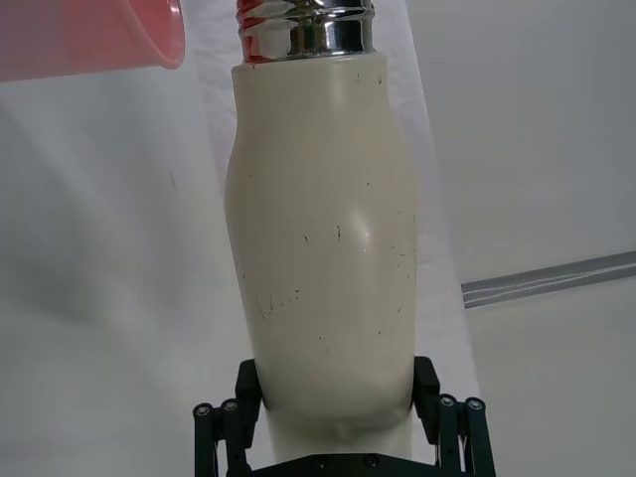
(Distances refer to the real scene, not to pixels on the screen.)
range the spot at pixel (x=100, y=141) to the spot at pixel (x=404, y=261):
20.6 centimeters
the spot at pixel (x=93, y=195) depth value:
21.6 centimeters
distance from the spot at pixel (x=18, y=348) to the spot at pixel (x=93, y=195):
9.7 centimeters
depth to the spot at pixel (x=404, y=261):
12.6 centimeters
depth order the spot at pixel (x=554, y=48) vs the spot at pixel (x=131, y=271) - farther:
the spot at pixel (x=554, y=48)
distant one of the spot at pixel (x=18, y=348), the spot at pixel (x=239, y=181):
the spot at pixel (x=18, y=348)
